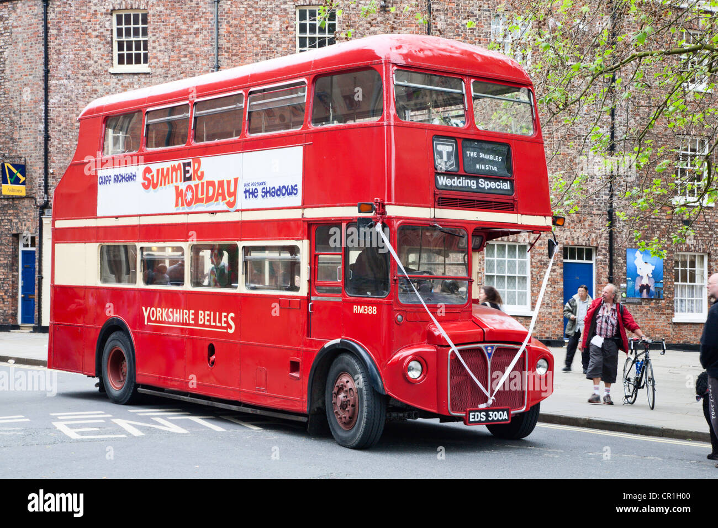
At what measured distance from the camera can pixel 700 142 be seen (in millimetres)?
21578

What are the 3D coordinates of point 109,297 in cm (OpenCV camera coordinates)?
(-374, 51, 1302)

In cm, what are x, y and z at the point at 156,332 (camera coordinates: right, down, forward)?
(-282, 95, 1210)

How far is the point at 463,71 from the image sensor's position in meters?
9.43

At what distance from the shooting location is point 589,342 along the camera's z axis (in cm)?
1348

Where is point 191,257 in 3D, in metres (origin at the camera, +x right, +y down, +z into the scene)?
(-2.22, -0.09, 11.48)

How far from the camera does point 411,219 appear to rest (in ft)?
28.9

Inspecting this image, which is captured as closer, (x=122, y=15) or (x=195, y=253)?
(x=195, y=253)

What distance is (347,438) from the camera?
906cm

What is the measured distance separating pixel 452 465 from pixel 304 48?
17806 mm

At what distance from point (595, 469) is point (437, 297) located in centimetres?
229

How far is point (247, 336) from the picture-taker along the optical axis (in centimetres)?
1055

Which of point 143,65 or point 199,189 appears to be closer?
point 199,189

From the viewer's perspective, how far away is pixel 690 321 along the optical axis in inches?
985

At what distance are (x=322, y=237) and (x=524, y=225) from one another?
7.36ft

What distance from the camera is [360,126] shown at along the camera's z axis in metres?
9.02

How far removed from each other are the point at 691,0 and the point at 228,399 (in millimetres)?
10103

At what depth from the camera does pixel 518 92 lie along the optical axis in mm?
9867

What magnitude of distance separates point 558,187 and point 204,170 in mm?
6964
